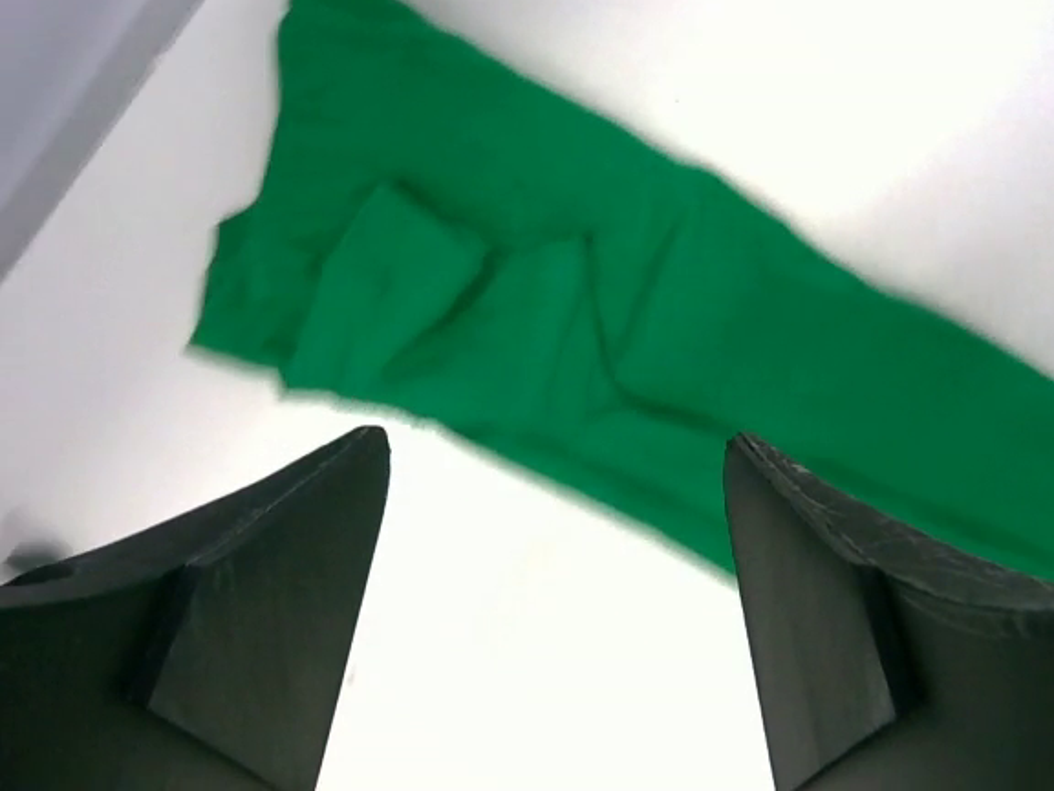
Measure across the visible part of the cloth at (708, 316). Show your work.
Real span ≈ 15.3 cm
Opposite edges: (602, 502), (767, 215)
Span in pixels = √((767 − 602)² + (502 − 215)²) = 331 px
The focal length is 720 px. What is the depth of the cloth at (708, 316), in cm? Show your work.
Depth = focal length × real span ÷ span in pixels = 720 × 15.3 ÷ 331 = 33.3 cm
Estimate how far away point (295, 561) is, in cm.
10.2
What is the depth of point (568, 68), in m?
0.326
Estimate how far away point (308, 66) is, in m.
0.336
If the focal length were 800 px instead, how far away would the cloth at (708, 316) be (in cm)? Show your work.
Depth = focal length × real span ÷ span in pixels = 800 × 15.3 ÷ 331 = 37.0 cm
